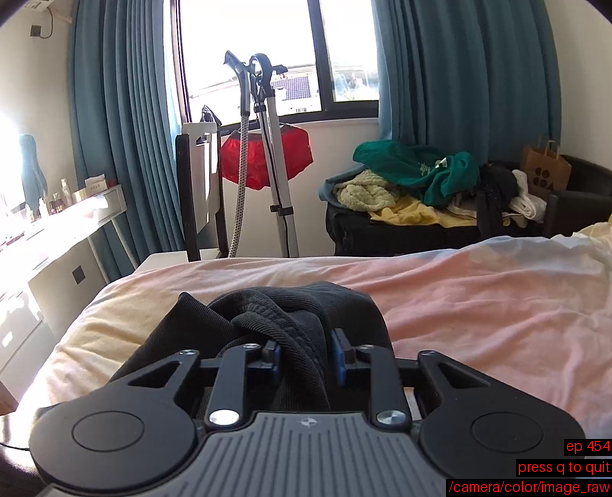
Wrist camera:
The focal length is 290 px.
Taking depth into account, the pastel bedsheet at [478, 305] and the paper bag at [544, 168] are 1453 millimetres apart.
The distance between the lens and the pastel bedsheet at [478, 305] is 328 millimetres.
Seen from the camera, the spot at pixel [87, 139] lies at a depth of 1289 millimetres.
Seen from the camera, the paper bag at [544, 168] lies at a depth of 1109 millimetres.
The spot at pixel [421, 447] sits 52 millimetres from the camera.
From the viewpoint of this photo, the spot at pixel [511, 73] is 1106 millimetres away.
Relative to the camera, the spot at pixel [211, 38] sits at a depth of 1305 millimetres.
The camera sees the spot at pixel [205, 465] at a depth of 45 millimetres.
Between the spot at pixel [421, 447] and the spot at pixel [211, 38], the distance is 2058 millimetres.
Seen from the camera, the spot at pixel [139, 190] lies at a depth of 1470 millimetres.
